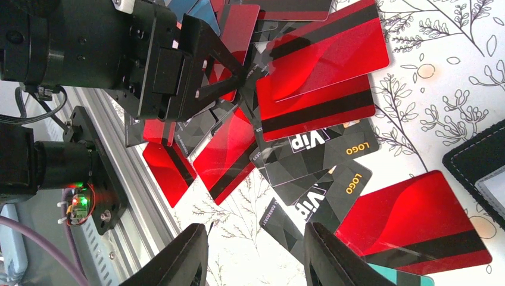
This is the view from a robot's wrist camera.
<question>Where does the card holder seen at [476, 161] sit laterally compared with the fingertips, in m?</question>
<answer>right 0.116 m</answer>
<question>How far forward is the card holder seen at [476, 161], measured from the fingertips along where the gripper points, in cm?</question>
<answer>5.0 cm</answer>
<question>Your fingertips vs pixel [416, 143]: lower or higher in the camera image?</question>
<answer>lower</answer>
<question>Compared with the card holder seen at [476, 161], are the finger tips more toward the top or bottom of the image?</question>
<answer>bottom</answer>
